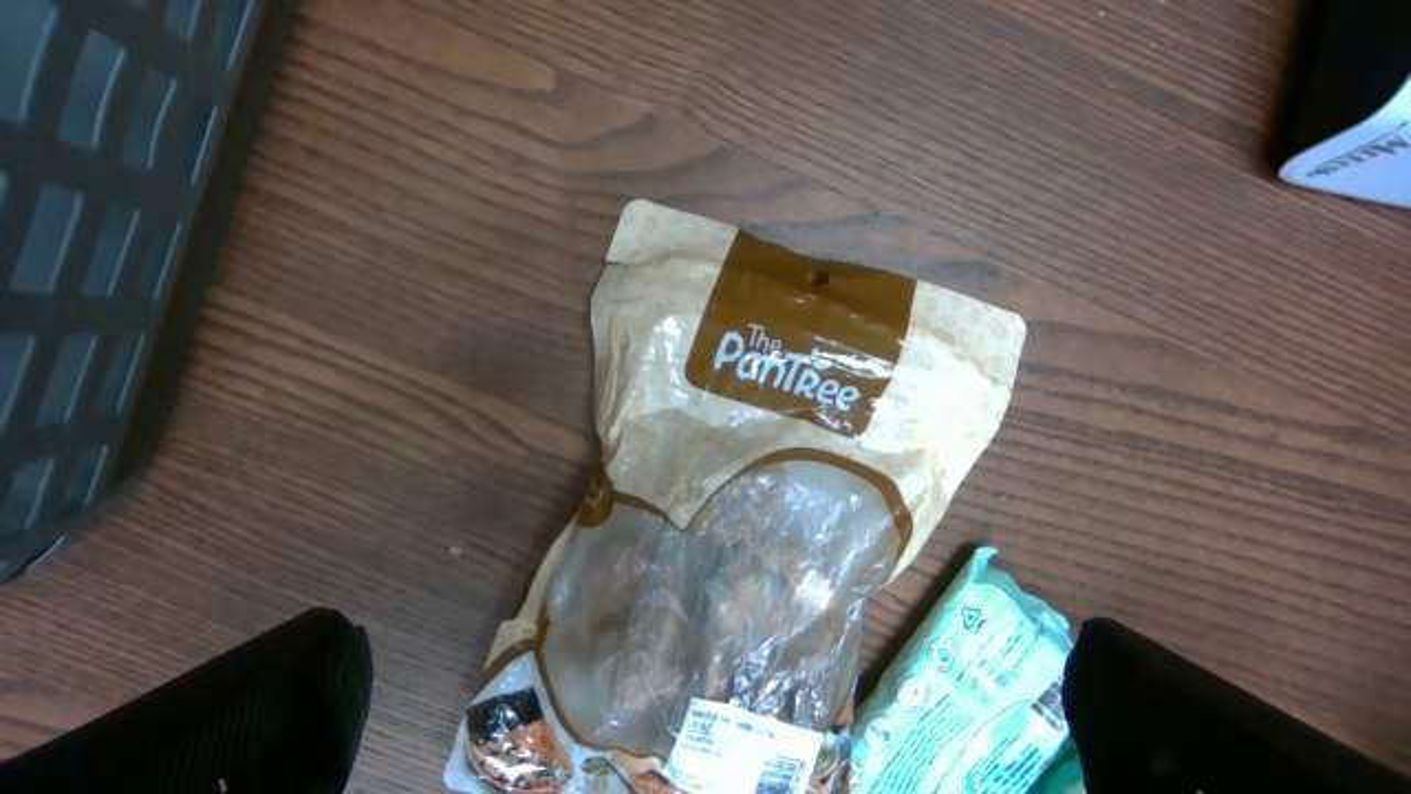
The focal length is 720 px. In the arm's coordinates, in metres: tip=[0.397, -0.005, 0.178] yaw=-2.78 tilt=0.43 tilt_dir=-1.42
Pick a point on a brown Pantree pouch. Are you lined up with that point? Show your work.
Brown Pantree pouch: at (805, 376)
Going straight down, the gripper lands at: (663, 482)
Error right in the image ≈ 0.050 m
Error up in the image ≈ 0.037 m
Image right, in the arm's axes = (cos(yaw), sin(yaw)) = (cos(-2.78), sin(-2.78)) = (-0.935, -0.354)
Image up, in the arm's axes = (-sin(yaw), cos(yaw)) = (0.354, -0.935)
Move = error right * image right + error up * image up = 0.050 * (-0.935, -0.354) + 0.037 * (0.354, -0.935) = (-0.034, -0.052) m
New position = tip + move = (0.397, -0.005) + (-0.034, -0.052) = (0.363, -0.057) m
Distance to move = sqrt((-0.034)^2 + (-0.052)^2) = 0.062 m
Lined up (within 0.02 m)? 0.062 >= 0.02, so no
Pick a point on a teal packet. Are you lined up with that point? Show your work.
Teal packet: at (962, 726)
Going straight down, the gripper lands at: (663, 482)
Error right in the image ≈ 0.114 m
Error up in the image ≈ -0.097 m
Image right, in the arm's axes = (cos(yaw), sin(yaw)) = (cos(-2.78), sin(-2.78)) = (-0.935, -0.354)
Image up, in the arm's axes = (-sin(yaw), cos(yaw)) = (0.354, -0.935)
Move = error right * image right + error up * image up = 0.114 * (-0.935, -0.354) + (-0.097) * (0.354, -0.935) = (-0.141, 0.050) m
New position = tip + move = (0.397, -0.005) + (-0.141, 0.050) = (0.256, 0.045) m
Distance to move = sqrt((-0.141)^2 + 0.050^2) = 0.150 m
Lined up (within 0.02 m)? 0.150 >= 0.02, so no
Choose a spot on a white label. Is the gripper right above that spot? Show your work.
White label: at (737, 753)
Going straight down, the gripper lands at: (663, 482)
Error right in the image ≈ 0.026 m
Error up in the image ≈ -0.094 m
Image right, in the arm's axes = (cos(yaw), sin(yaw)) = (cos(-2.78), sin(-2.78)) = (-0.935, -0.354)
Image up, in the arm's axes = (-sin(yaw), cos(yaw)) = (0.354, -0.935)
Move = error right * image right + error up * image up = 0.026 * (-0.935, -0.354) + (-0.094) * (0.354, -0.935) = (-0.058, 0.079) m
New position = tip + move = (0.397, -0.005) + (-0.058, 0.079) = (0.339, 0.074) m
Distance to move = sqrt((-0.058)^2 + 0.079^2) = 0.098 m
Lined up (within 0.02 m)? 0.098 >= 0.02, so no
